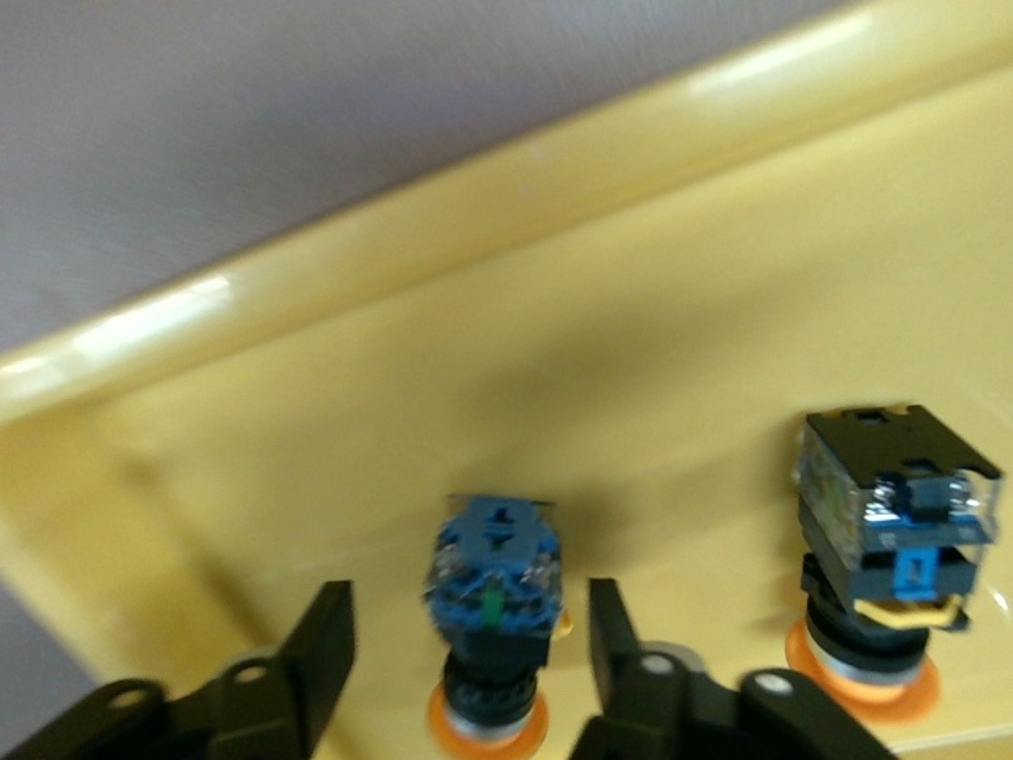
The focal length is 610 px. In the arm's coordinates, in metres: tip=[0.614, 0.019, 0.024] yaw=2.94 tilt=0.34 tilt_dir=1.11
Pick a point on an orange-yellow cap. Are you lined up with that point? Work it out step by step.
Orange-yellow cap: pixel (493, 623)
Where the gripper would land: (469, 605)
Offset right in the picture: about 0.006 m
Offset up in the picture: about -0.004 m
Picture right, in the arm's axes = (cos(yaw), sin(yaw)) = (cos(2.94), sin(2.94)) = (-0.980, 0.200)
Picture up, in the arm's axes = (-sin(yaw), cos(yaw)) = (-0.200, -0.980)
Move = offset right * picture right + offset up * picture up = 0.006 * (-0.980, 0.200) + (-0.004) * (-0.200, -0.980) = (-0.005, 0.005) m
New position = tip + move = (0.614, 0.019) + (-0.005, 0.005) = (0.609, 0.024) m
Distance to move = sqrt((-0.005)^2 + 0.005^2) = 0.007 m
Lined up (within 0.02 m)? 0.007 < 0.02, so yes
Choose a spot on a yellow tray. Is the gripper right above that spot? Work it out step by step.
Yellow tray: pixel (475, 216)
Where the gripper would land: (469, 605)
Offset right in the picture: about 0.005 m
Offset up in the picture: about 0.102 m
Picture right, in the arm's axes = (cos(yaw), sin(yaw)) = (cos(2.94), sin(2.94)) = (-0.980, 0.200)
Picture up, in the arm's axes = (-sin(yaw), cos(yaw)) = (-0.200, -0.980)
Move = offset right * picture right + offset up * picture up = 0.005 * (-0.980, 0.200) + 0.102 * (-0.200, -0.980) = (-0.025, -0.099) m
New position = tip + move = (0.614, 0.019) + (-0.025, -0.099) = (0.589, -0.080) m
Distance to move = sqrt((-0.025)^2 + (-0.099)^2) = 0.102 m
Lined up (within 0.02 m)? 0.102 >= 0.02, so no
